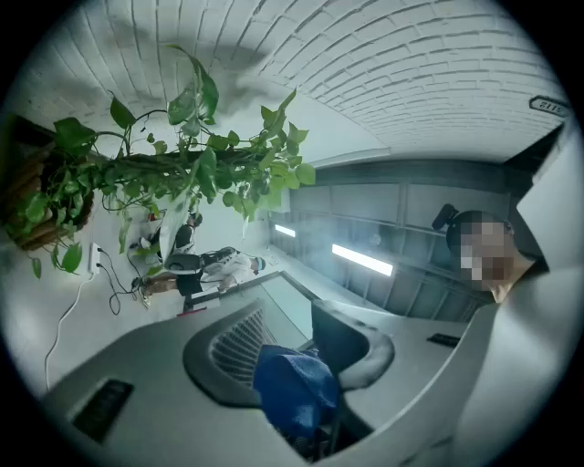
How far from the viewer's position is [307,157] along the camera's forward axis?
192.0cm

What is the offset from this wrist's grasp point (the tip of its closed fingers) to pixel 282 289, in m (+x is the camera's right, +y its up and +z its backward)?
(-0.209, -1.432, -3.293)

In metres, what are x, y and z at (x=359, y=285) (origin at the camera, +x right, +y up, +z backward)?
(1.566, -1.205, -2.839)

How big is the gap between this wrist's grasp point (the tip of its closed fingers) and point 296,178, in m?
0.816

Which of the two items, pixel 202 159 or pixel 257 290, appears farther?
pixel 257 290

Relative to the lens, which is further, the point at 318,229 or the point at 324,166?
the point at 318,229

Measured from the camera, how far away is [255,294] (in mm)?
3244

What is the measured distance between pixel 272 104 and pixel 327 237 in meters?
3.067

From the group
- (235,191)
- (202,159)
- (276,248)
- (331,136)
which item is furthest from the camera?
(276,248)

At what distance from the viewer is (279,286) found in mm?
3496

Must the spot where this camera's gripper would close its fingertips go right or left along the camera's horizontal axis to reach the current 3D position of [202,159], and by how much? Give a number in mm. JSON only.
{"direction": "left", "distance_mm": 266}

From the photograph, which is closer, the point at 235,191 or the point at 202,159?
the point at 202,159

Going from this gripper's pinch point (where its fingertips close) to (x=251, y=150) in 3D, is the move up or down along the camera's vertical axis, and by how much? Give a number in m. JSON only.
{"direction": "up", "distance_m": 0.483}

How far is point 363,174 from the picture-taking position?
225.6cm

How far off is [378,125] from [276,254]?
4751 mm

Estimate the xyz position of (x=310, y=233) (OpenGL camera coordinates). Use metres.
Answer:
(0.578, -0.023, -3.864)

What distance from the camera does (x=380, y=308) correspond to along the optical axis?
8.058 ft

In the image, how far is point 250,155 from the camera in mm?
633

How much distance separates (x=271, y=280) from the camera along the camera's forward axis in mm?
3749

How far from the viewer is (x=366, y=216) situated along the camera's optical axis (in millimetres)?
2083

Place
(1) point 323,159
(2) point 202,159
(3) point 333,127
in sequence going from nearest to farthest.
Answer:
(2) point 202,159
(3) point 333,127
(1) point 323,159

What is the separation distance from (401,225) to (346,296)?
2083 millimetres

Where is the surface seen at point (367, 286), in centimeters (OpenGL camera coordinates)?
(166.3, -118.3, -264.2)

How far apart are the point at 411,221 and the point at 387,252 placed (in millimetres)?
871

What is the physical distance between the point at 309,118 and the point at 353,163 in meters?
1.940

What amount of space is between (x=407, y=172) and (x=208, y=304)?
4.960m

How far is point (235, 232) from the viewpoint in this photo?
15.904ft
